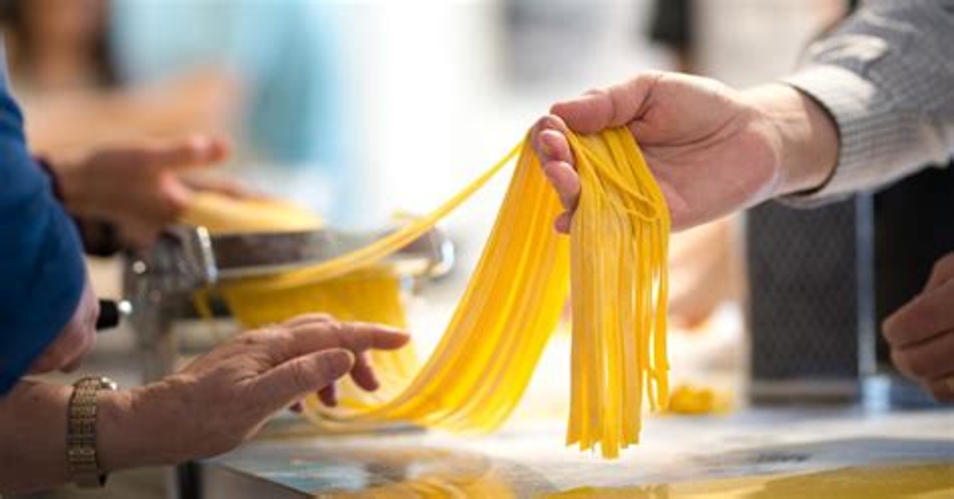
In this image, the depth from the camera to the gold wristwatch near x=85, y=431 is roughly 1.34 m.
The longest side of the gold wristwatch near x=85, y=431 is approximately 0.06 m.
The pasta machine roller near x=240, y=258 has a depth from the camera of 1.57 m.
